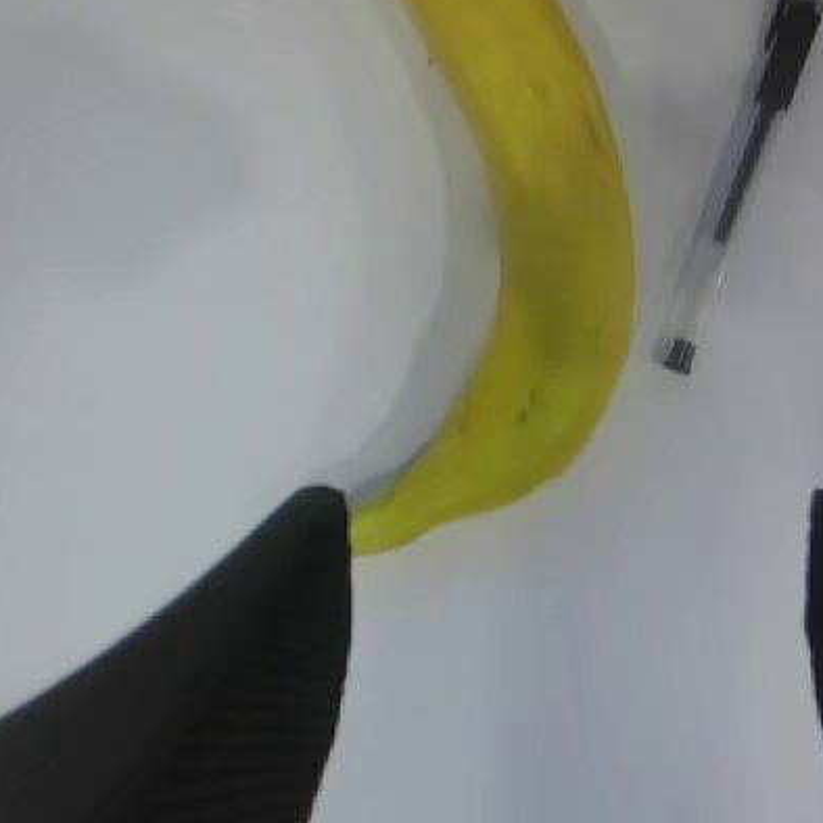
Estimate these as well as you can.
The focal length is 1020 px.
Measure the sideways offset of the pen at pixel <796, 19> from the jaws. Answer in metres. It comes to 0.066 metres right.
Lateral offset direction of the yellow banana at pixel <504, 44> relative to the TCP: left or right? Looks like left.
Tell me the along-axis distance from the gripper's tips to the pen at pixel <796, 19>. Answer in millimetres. About 212 millimetres.
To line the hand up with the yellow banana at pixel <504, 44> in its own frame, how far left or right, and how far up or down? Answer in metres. The gripper should go 0.018 metres left and 0.038 metres up.
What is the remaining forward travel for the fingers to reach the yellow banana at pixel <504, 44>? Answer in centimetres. About 15.8 centimetres along the axis.
